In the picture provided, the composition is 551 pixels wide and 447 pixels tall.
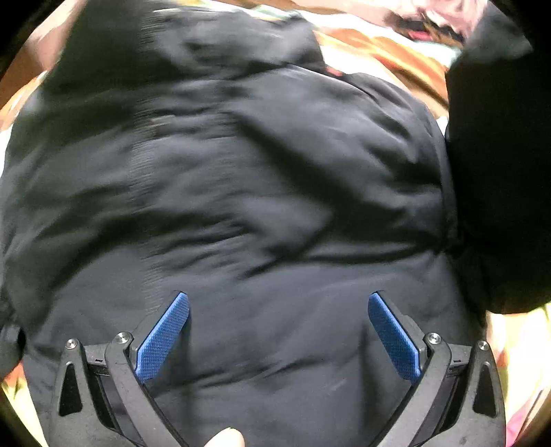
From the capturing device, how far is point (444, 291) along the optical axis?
5.90 inches

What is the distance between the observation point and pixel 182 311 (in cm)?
10.6

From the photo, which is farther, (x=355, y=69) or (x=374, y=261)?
(x=355, y=69)

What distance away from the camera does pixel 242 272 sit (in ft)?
0.459

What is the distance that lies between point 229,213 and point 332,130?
9.7 centimetres

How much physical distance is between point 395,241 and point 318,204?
7.3 centimetres

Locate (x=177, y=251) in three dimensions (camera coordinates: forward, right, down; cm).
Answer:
(13.8, -7.0, 1.4)

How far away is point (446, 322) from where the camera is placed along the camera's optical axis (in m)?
0.138

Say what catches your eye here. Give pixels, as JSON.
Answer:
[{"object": "black padded jacket", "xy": [261, 193]}]

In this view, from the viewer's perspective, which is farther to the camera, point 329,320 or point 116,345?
point 329,320

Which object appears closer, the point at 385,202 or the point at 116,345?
the point at 116,345

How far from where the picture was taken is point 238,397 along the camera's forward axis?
108 millimetres

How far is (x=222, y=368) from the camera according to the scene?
0.382 feet

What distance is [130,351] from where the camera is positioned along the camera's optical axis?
58 millimetres

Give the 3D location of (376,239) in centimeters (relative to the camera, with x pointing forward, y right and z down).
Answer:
(15.4, 7.9, 0.6)

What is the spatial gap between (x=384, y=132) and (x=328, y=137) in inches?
2.14

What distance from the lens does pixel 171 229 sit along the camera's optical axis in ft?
0.456

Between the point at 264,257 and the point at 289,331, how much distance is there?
54mm
